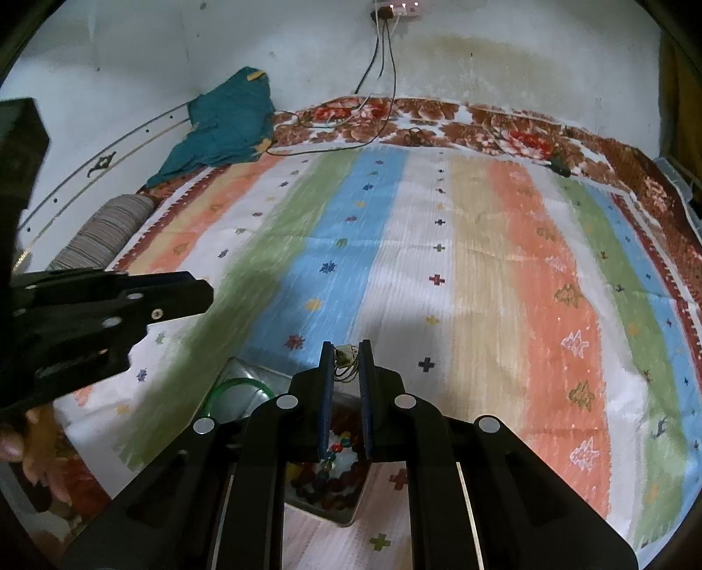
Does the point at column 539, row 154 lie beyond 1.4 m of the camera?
no

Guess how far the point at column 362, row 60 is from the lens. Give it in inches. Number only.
28.1

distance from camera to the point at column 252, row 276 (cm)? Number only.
36.5

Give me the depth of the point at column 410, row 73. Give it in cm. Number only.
70.8

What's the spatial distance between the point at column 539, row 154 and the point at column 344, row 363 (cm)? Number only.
81.4

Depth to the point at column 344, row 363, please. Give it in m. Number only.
0.125

